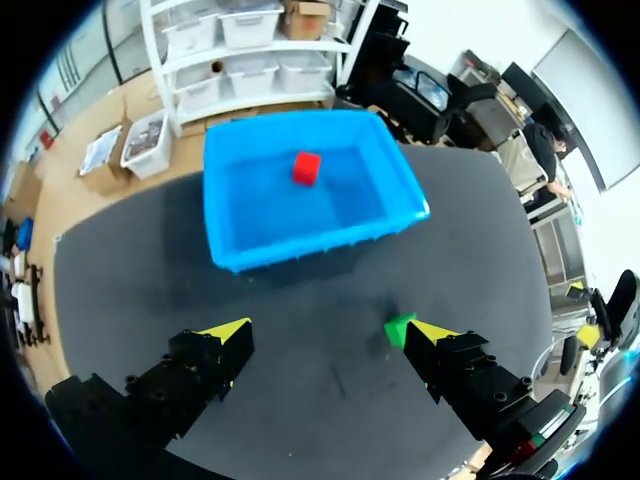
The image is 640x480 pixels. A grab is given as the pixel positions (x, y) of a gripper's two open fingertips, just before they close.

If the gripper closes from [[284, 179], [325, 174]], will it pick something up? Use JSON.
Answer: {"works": true}

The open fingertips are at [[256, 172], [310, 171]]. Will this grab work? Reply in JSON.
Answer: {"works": false, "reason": "finger_hits_object"}

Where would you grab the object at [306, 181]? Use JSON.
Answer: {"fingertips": [[286, 170], [323, 177]]}

